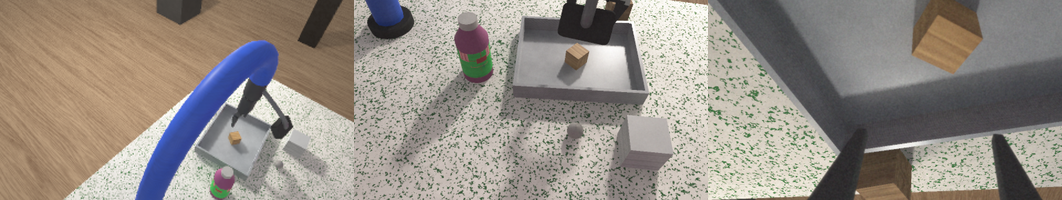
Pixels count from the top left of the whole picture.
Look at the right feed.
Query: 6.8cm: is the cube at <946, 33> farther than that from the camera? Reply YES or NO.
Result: YES
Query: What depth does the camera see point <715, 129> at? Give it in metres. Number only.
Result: 0.302
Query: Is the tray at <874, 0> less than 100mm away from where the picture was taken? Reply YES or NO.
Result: NO
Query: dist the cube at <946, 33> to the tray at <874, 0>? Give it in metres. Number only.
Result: 0.054
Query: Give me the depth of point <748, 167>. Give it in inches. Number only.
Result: 13.9
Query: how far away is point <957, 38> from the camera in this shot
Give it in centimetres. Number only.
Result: 15.6
